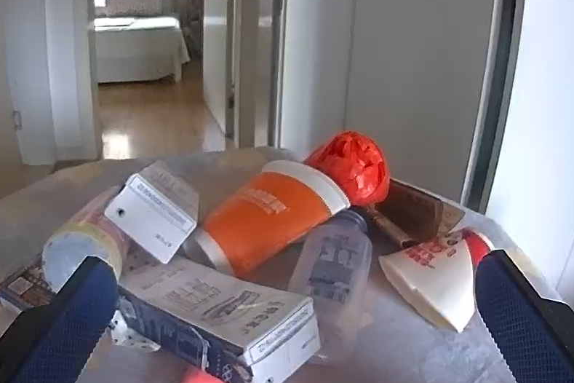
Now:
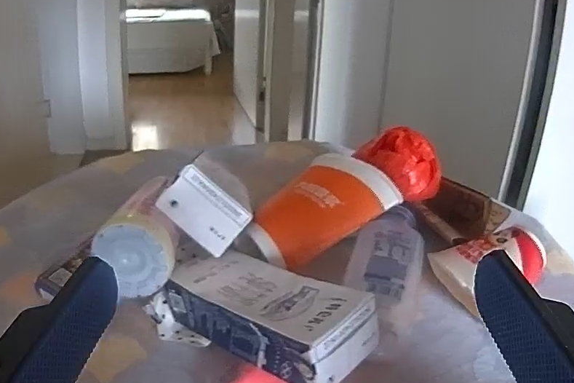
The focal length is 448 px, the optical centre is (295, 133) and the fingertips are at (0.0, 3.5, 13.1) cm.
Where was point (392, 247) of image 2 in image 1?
[338, 252]
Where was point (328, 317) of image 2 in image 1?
[264, 320]
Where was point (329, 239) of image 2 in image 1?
[276, 245]
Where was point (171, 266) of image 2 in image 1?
[118, 273]
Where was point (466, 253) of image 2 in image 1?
[416, 255]
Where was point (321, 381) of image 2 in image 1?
out of view
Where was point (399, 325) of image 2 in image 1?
[344, 328]
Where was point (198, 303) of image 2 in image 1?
[146, 309]
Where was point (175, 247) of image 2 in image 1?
[124, 255]
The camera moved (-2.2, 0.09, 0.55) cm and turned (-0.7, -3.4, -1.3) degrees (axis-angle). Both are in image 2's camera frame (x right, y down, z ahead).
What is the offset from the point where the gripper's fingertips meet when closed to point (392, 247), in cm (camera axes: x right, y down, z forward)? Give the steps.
In image 1: (338, 252)
Lens distortion: too large to triangulate
Estimated depth ≈ 31.3 cm
Right of the camera ≈ 7.0 cm
Down from the camera ≈ 8.3 cm
Offset = (right, down, depth) - fingertips = (7.0, 8.3, 31.3) - (0.0, 3.5, 13.1) = (7.0, 4.8, 18.2) cm
Would closing now pinch that exact spot? no
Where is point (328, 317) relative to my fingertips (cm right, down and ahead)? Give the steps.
In image 1: (264, 320)
Lens distortion: too large to triangulate
Estimated depth ≈ 21.4 cm
Right of the camera ≈ 1.7 cm
Down from the camera ≈ 9.3 cm
Offset = (right, down, depth) - fingertips = (1.7, 9.3, 21.4) - (0.0, 3.5, 13.1) = (1.7, 5.8, 8.3) cm
Would closing now pinch that exact spot? no
